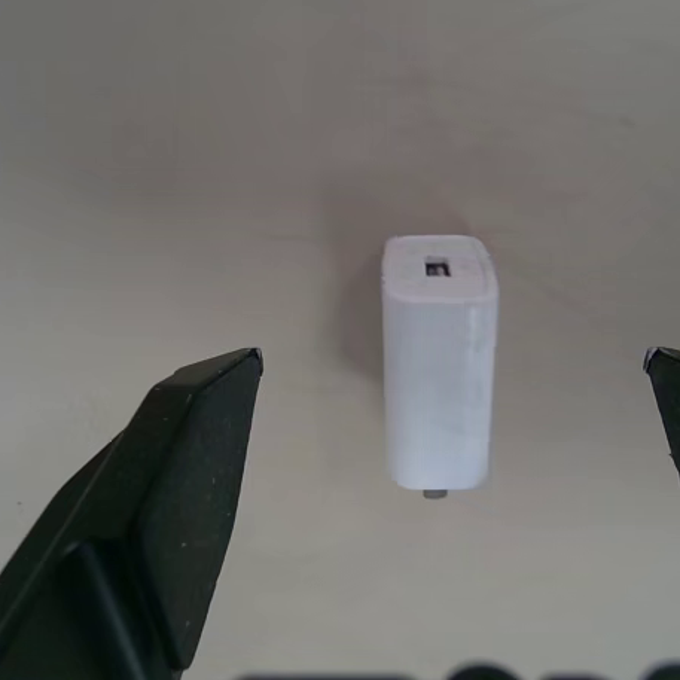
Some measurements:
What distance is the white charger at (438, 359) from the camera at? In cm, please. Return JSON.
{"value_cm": 11.7}
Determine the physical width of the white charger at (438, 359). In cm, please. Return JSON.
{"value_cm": 2.2}
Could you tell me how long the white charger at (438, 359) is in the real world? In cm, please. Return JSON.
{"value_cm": 5.8}
